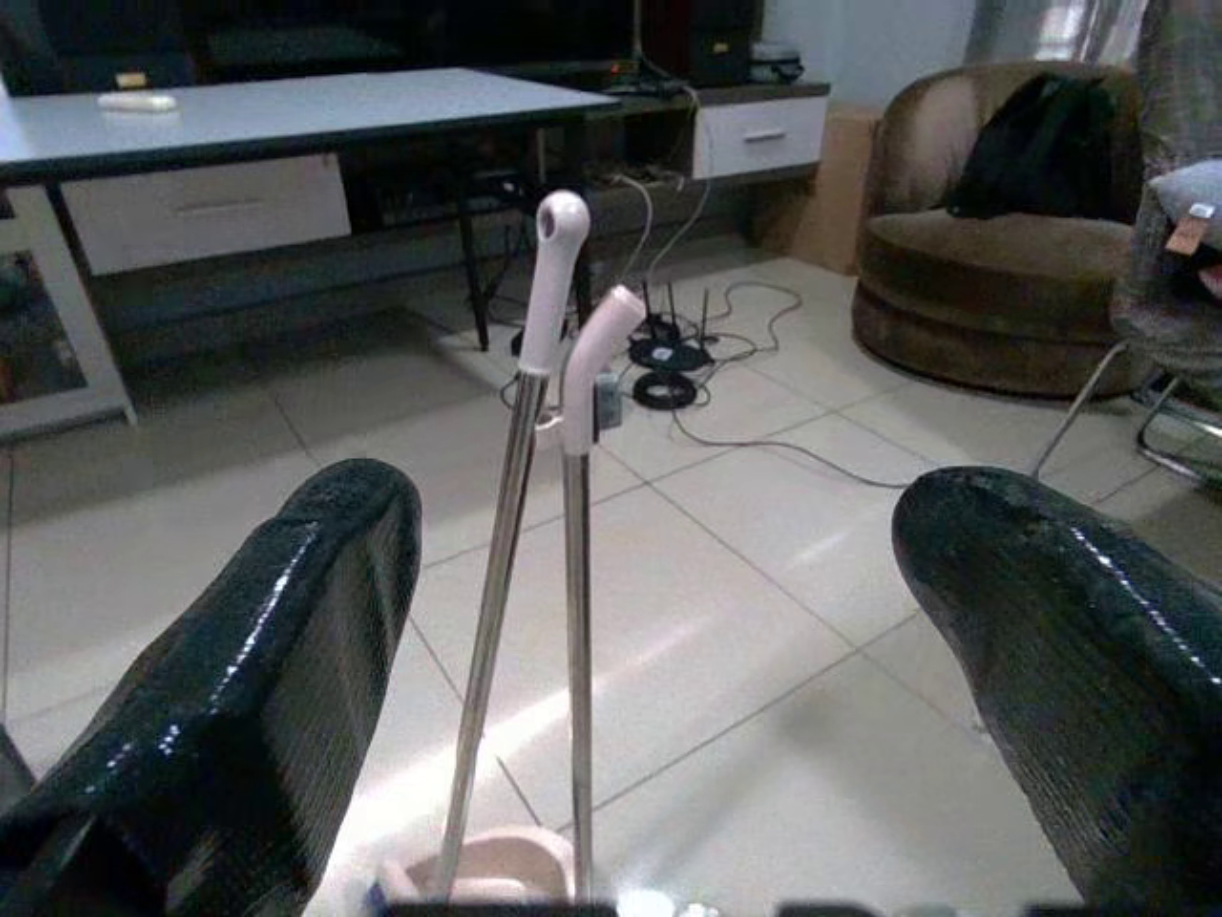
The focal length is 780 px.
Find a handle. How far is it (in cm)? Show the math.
Location: (621, 310)
Endpoints: (563, 442), (627, 288)
Size in the image = √((627 − 563)² + (442 − 288)²) = 167 px
True size ≈ 10.8 cm
Distance from the camera = focal length × true size / size in the image = 780 × 10.8 / 167 = 50.4 cm
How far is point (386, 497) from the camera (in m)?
0.09
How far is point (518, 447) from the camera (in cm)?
50.5
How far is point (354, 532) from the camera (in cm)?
8.0
